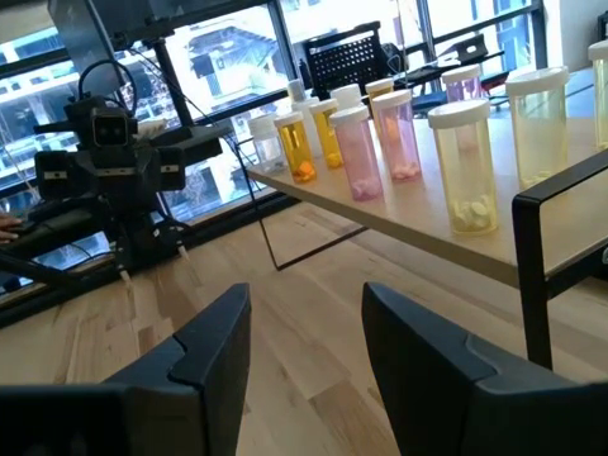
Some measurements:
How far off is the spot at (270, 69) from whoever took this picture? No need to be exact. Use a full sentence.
The depth of the spot at (270, 69) is 139 in.
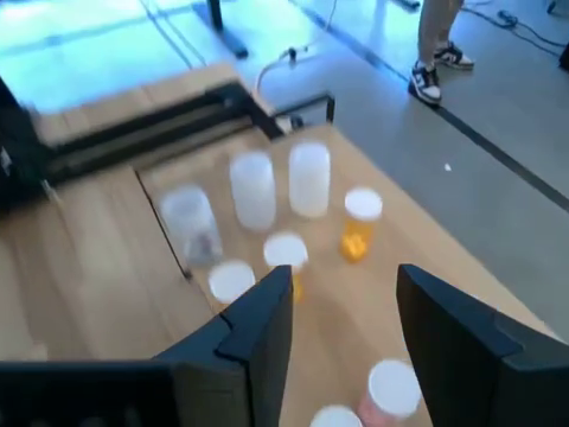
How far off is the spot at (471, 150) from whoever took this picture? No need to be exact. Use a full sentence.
The depth of the spot at (471, 150) is 71 in.
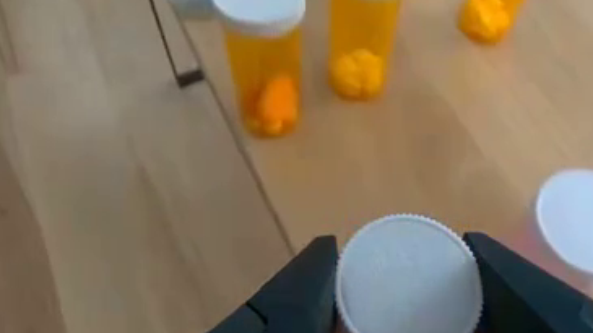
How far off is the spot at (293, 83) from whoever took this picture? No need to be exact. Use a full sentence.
The depth of the spot at (293, 83) is 7 in.
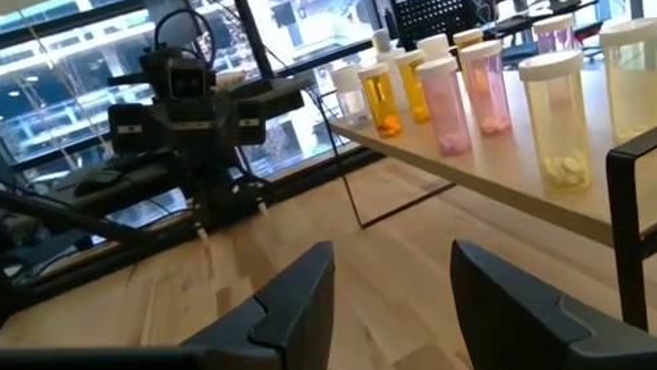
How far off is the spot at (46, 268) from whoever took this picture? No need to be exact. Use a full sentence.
The depth of the spot at (46, 268) is 30 in.
